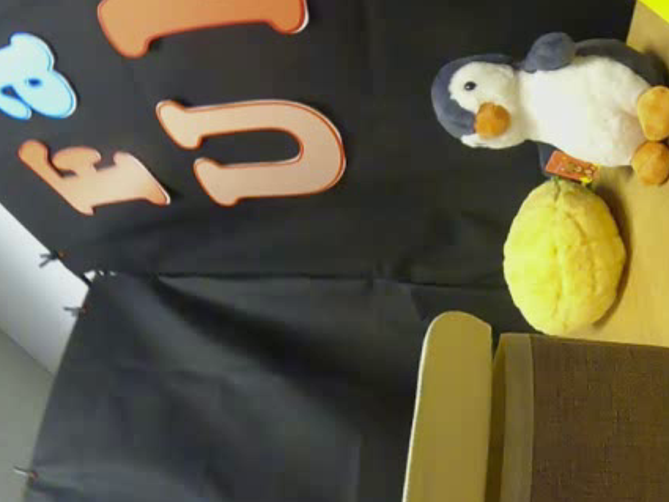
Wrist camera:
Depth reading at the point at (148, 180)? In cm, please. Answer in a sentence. The distance from the camera to the point at (148, 180) is 103.5 cm.
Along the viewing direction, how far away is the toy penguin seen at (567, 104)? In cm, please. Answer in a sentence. The distance between the lens and the toy penguin seen at (567, 104) is 39.3 cm.
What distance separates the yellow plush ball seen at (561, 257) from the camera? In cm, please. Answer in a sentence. In this image, the depth of the yellow plush ball seen at (561, 257) is roughly 45.9 cm.
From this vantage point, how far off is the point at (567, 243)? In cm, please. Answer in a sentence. The point at (567, 243) sits 45.6 cm from the camera.
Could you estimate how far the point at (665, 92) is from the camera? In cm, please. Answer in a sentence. The depth at the point at (665, 92) is 33.8 cm.
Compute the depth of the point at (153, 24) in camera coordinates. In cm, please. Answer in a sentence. The image puts the point at (153, 24) at a depth of 66.6 cm.
